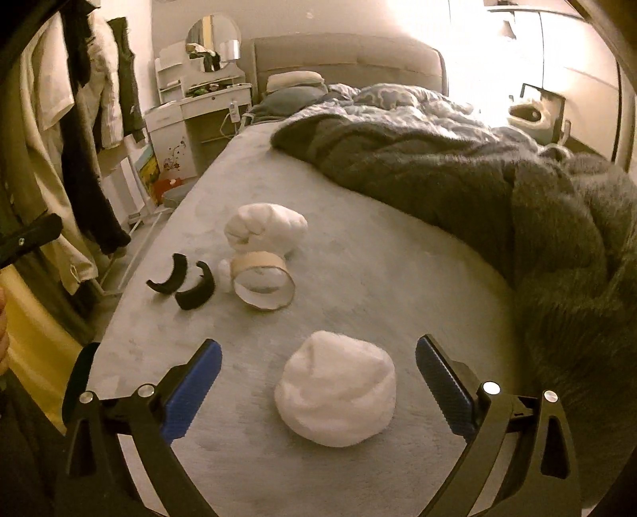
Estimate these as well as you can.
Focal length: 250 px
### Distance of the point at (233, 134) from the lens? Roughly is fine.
147cm

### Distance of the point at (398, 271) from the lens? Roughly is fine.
22cm

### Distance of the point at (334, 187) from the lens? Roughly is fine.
36cm

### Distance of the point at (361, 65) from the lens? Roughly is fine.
127cm

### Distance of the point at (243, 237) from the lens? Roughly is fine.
21cm

